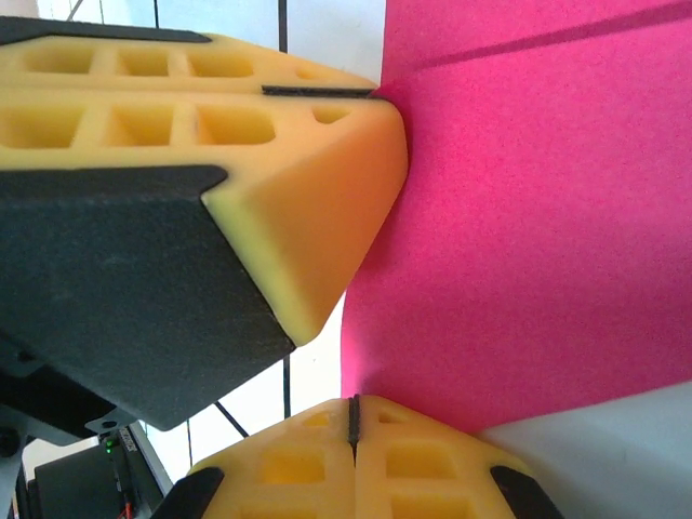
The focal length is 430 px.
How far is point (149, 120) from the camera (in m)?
0.058
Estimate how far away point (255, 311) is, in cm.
6.2
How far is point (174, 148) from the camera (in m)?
0.051
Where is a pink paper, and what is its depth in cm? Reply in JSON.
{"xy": [520, 289], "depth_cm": 6.5}
